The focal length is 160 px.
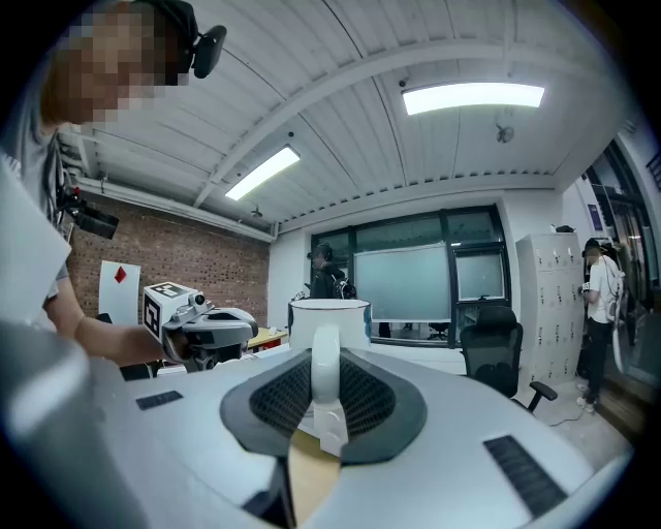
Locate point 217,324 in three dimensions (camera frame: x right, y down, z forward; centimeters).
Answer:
(-15.8, 7.6, 18.5)

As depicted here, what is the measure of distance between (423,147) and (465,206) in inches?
53.13

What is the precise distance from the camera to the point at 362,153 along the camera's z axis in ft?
5.367

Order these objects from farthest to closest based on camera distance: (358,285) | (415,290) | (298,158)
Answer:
(358,285)
(415,290)
(298,158)

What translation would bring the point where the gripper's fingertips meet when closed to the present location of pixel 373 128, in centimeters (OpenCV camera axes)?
(46.8, -155.1, 116.9)

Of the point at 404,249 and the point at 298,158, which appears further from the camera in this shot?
the point at 404,249

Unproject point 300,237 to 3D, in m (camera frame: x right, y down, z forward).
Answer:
(-0.655, -0.741, 3.366)

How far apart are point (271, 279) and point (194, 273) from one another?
170.4 centimetres

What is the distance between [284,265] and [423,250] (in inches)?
112.66

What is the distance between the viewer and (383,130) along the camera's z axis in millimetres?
1288

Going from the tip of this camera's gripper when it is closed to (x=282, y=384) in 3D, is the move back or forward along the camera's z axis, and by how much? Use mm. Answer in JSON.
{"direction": "back", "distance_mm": 30}

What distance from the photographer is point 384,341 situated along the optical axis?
253.8 cm

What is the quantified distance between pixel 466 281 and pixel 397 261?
119.8cm

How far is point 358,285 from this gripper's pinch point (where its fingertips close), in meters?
2.890

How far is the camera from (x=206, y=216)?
7.102ft

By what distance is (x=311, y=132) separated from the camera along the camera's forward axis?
1.348m

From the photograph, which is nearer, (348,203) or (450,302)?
(450,302)

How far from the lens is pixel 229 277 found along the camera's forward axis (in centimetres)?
286.6

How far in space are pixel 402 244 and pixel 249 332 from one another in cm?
292.2

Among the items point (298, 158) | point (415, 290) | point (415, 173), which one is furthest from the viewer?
point (415, 290)

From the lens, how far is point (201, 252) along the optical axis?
2.398m

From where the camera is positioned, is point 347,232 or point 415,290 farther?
point 347,232

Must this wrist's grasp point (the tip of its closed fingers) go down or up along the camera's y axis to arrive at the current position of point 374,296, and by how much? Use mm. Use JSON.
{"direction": "down", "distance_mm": 410}

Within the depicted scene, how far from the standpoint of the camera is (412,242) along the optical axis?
2.588 m

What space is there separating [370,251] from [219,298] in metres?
3.056

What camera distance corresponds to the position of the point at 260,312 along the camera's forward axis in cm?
345.7

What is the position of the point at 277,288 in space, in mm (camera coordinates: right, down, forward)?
(-1218, 423, 3515)
